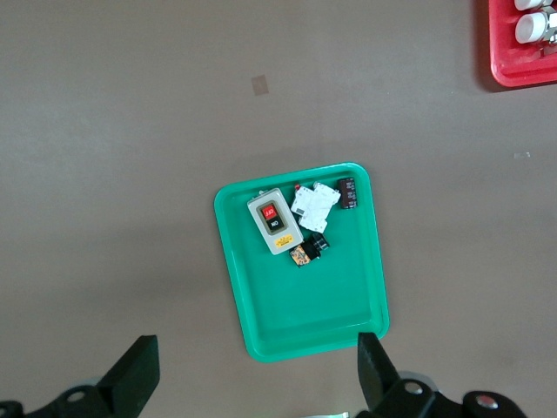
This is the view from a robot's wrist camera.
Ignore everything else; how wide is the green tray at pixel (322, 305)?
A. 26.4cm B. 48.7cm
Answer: A
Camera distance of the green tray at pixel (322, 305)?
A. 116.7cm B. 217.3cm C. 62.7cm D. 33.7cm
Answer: C
